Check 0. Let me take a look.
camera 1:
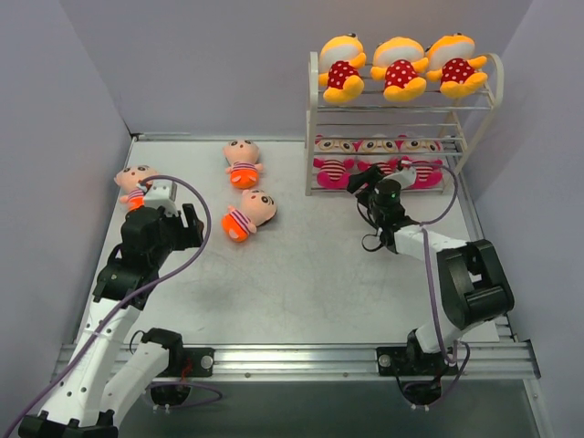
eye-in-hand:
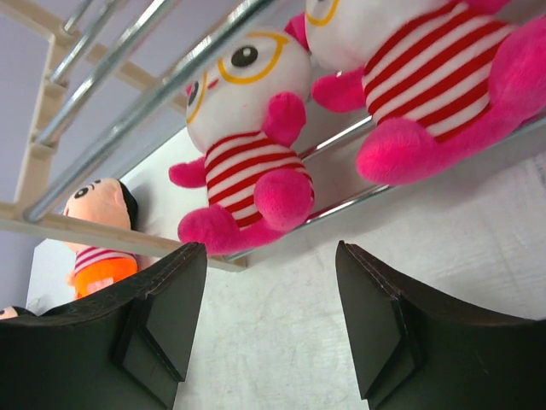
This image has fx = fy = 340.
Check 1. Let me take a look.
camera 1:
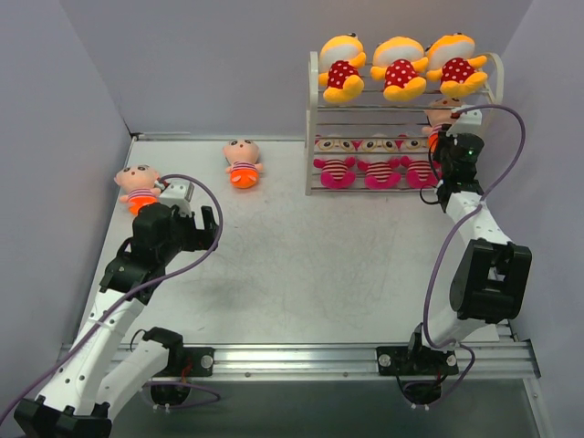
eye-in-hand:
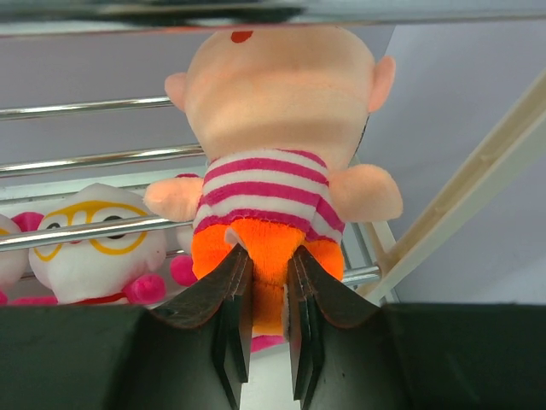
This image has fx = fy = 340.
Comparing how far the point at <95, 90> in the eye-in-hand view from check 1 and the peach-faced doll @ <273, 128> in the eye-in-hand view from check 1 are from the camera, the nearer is the peach-faced doll @ <273, 128> in the eye-in-hand view from check 1.
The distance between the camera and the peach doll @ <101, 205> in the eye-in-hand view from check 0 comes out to 43.1 centimeters.
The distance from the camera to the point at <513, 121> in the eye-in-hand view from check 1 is 11.1 centimeters.
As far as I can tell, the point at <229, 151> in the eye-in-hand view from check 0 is 25.4 centimeters from the camera.
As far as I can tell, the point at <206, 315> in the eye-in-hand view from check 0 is 35.2 centimeters from the camera.
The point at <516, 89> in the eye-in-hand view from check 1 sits 24.4 centimeters from the camera.
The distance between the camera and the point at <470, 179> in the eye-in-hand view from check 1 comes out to 13.1 centimeters.
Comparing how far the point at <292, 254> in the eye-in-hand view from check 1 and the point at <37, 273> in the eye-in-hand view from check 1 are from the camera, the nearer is the point at <292, 254> in the eye-in-hand view from check 1.
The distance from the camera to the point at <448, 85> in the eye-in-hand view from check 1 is 31.0 centimeters.
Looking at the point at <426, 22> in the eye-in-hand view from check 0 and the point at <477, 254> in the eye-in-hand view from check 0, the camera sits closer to the point at <426, 22> in the eye-in-hand view from check 0.
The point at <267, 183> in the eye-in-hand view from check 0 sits 22.0 centimeters from the camera.
